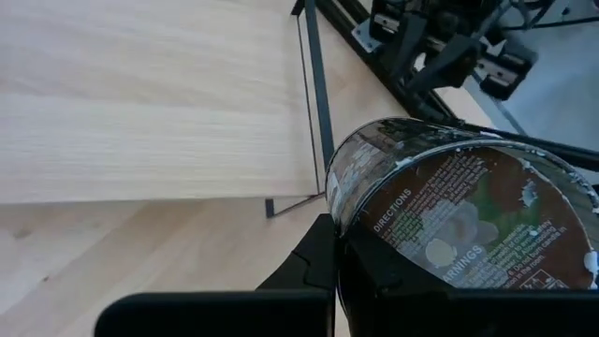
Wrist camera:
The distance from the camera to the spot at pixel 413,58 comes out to 32.9cm.
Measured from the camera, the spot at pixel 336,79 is 51.8cm away.
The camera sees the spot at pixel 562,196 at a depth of 10.3cm.
